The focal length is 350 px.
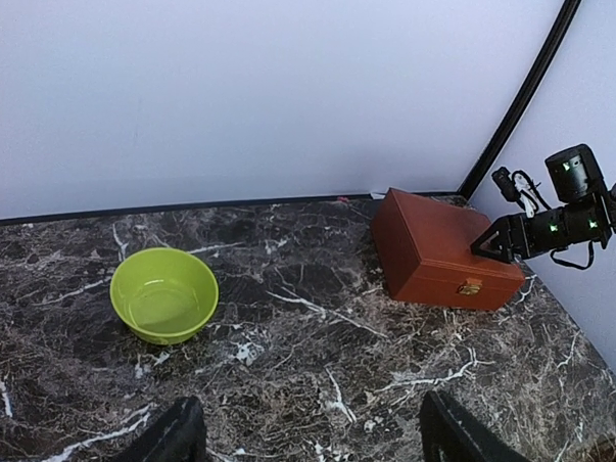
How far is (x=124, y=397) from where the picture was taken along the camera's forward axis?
0.280m

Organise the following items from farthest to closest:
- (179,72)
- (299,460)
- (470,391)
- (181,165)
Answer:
1. (181,165)
2. (470,391)
3. (179,72)
4. (299,460)

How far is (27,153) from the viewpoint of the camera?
34.4cm

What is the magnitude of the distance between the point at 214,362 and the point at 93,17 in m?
0.402

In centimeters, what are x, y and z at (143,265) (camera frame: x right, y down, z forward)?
(-18.2, 3.8, 35.9)

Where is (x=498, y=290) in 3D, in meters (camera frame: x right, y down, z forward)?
(0.315, 0.099, 0.517)

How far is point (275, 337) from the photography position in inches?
15.50

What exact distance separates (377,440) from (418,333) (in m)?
0.179

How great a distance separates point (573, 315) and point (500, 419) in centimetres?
49.5

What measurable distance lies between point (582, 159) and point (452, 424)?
429 millimetres

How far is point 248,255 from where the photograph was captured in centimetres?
47.9

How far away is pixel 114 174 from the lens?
43.6cm

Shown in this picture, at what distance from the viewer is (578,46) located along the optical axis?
0.592 meters

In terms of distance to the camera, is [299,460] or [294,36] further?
[294,36]

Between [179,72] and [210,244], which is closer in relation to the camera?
[179,72]

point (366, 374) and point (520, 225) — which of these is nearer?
point (366, 374)

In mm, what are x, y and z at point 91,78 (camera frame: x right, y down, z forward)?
(-256, -180, 332)

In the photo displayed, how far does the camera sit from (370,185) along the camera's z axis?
2.361ft

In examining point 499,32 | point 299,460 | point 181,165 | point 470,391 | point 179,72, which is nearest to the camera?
point 299,460

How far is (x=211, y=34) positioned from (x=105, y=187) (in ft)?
0.846

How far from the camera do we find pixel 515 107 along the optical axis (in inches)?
29.84

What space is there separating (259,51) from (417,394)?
0.480 meters

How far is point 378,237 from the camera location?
1.888ft
